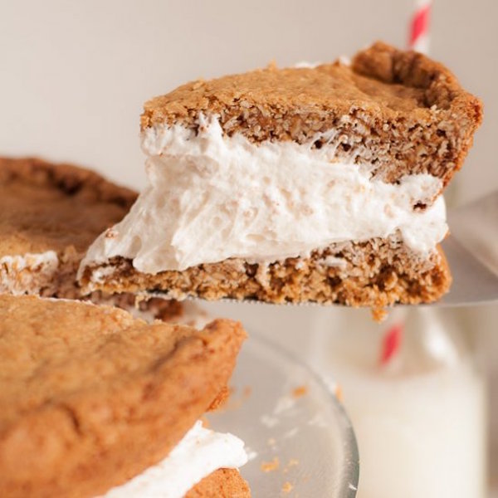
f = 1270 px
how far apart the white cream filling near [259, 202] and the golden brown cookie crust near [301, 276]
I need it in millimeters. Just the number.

29

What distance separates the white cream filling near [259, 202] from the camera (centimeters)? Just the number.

37.2

